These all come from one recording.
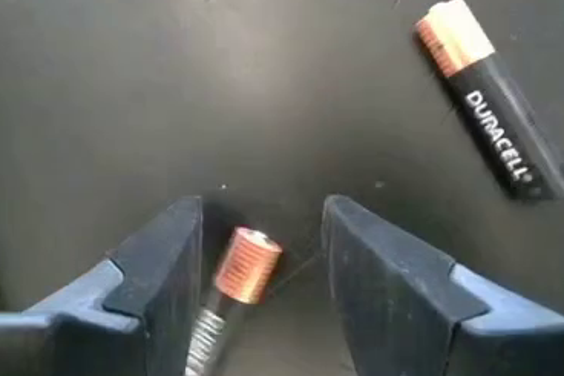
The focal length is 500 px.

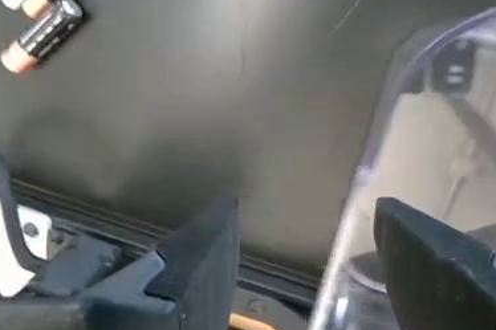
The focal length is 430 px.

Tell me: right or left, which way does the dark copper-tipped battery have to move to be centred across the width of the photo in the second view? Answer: right
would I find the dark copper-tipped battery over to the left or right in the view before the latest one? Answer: right
